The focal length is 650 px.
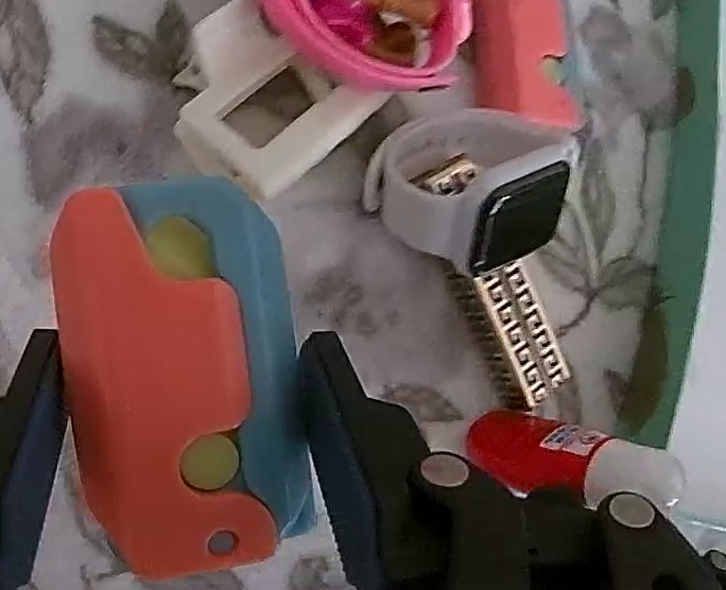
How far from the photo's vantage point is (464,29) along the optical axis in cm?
16.0

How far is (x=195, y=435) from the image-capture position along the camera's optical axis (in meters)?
0.10

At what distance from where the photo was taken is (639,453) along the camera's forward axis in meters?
0.15

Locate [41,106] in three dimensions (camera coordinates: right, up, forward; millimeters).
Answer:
(-88, 51, 159)

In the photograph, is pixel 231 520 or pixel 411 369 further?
pixel 411 369

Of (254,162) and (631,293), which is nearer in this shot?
(254,162)

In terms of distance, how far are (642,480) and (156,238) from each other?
12.8 centimetres

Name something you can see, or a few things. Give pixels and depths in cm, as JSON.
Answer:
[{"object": "orange-and-blue block", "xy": [172, 377], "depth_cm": 10.0}]

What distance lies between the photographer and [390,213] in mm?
182

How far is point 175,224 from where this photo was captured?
103 millimetres

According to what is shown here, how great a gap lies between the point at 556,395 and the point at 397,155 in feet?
0.33

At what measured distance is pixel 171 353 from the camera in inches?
3.96

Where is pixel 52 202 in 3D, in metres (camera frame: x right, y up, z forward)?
(-0.083, 0.024, 0.160)

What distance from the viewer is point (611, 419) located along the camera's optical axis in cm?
22.8

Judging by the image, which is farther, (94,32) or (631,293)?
(631,293)

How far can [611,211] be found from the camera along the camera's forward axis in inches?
9.11

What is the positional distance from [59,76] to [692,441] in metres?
0.27

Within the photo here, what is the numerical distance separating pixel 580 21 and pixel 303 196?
139mm
